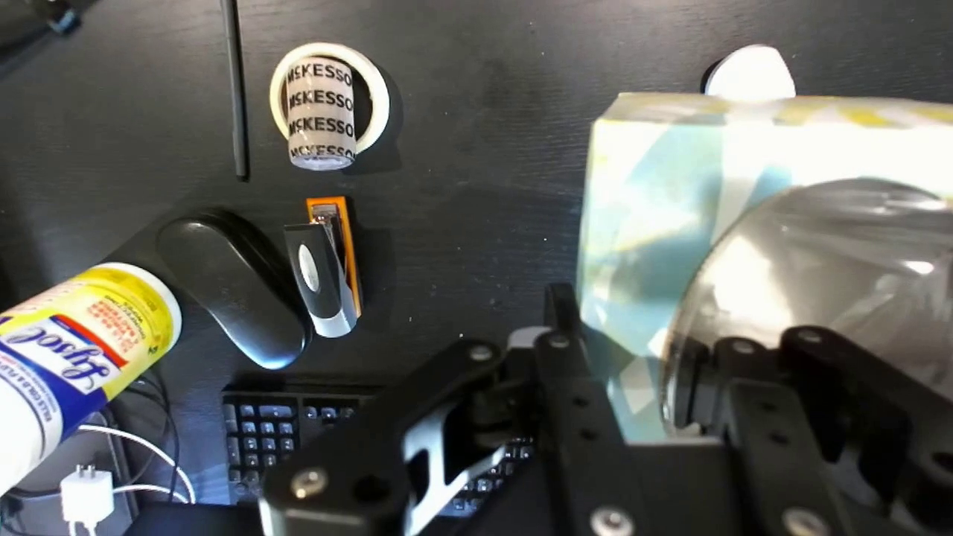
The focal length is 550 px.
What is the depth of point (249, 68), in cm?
46.9
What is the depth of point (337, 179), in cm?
50.1
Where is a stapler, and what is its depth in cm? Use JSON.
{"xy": [319, 240], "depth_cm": 43.7}
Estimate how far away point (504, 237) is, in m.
0.517
